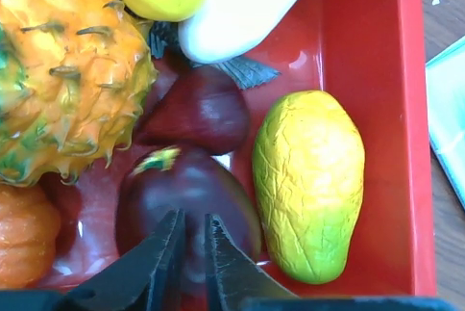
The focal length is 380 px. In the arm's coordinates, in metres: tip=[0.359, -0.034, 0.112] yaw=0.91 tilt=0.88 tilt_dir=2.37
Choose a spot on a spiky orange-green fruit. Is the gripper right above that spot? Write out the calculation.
Spiky orange-green fruit: pixel (26, 61)
Where the gripper would land: (194, 222)
Error right in the picture ≈ -0.059 m
Error up in the picture ≈ 0.057 m
Picture right, in the arm's axes = (cos(yaw), sin(yaw)) = (cos(0.91), sin(0.91)) = (0.614, 0.790)
Picture up, in the arm's axes = (-sin(yaw), cos(yaw)) = (-0.790, 0.614)
Move = error right · picture right + error up · picture up = -0.059 · (0.614, 0.790) + 0.057 · (-0.790, 0.614) = (-0.081, -0.012) m
Target = tip + move = (0.359, -0.034) + (-0.081, -0.012) = (0.278, -0.046) m
Length of the move = √((-0.081)² + (-0.012)²) = 0.082 m
Lined up (within 0.02 m)? 0.082 ≥ 0.02, so no
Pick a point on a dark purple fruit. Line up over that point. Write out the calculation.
Dark purple fruit: pixel (180, 191)
Where the gripper would land: (194, 222)
Error right in the picture ≈ -0.006 m
Error up in the picture ≈ 0.012 m
Picture right, in the arm's axes = (cos(yaw), sin(yaw)) = (cos(0.91), sin(0.91)) = (0.614, 0.790)
Picture up, in the arm's axes = (-sin(yaw), cos(yaw)) = (-0.790, 0.614)
Move = error right · picture right + error up · picture up = -0.006 · (0.614, 0.790) + 0.012 · (-0.790, 0.614) = (-0.013, 0.003) m
Target = tip + move = (0.359, -0.034) + (-0.013, 0.003) = (0.346, -0.031) m
Length of the move = √((-0.013)² + 0.003²) = 0.013 m
Lined up before moving (within 0.02 m)? 0.013 < 0.02, so yes
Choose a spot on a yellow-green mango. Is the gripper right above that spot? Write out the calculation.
Yellow-green mango: pixel (308, 181)
Where the gripper would land: (194, 222)
Error right in the picture ≈ 0.063 m
Error up in the picture ≈ 0.016 m
Picture right, in the arm's axes = (cos(yaw), sin(yaw)) = (cos(0.91), sin(0.91)) = (0.614, 0.790)
Picture up, in the arm's axes = (-sin(yaw), cos(yaw)) = (-0.790, 0.614)
Move = error right · picture right + error up · picture up = 0.063 · (0.614, 0.790) + 0.016 · (-0.790, 0.614) = (0.026, 0.060) m
Target = tip + move = (0.359, -0.034) + (0.026, 0.060) = (0.385, 0.026) m
Length of the move = √(0.026² + 0.060²) = 0.065 m
Lined up (within 0.02 m)? 0.065 ≥ 0.02, so no
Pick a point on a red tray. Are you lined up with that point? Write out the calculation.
Red tray: pixel (372, 70)
Where the gripper would land: (194, 222)
Error right in the picture ≈ 0.103 m
Error up in the picture ≈ 0.078 m
Picture right, in the arm's axes = (cos(yaw), sin(yaw)) = (cos(0.91), sin(0.91)) = (0.614, 0.790)
Picture up, in the arm's axes = (-sin(yaw), cos(yaw)) = (-0.790, 0.614)
Move = error right · picture right + error up · picture up = 0.103 · (0.614, 0.790) + 0.078 · (-0.790, 0.614) = (0.002, 0.129) m
Target = tip + move = (0.359, -0.034) + (0.002, 0.129) = (0.361, 0.095) m
Length of the move = √(0.002² + 0.129²) = 0.129 m
Lined up (within 0.02 m)? 0.129 ≥ 0.02, so no
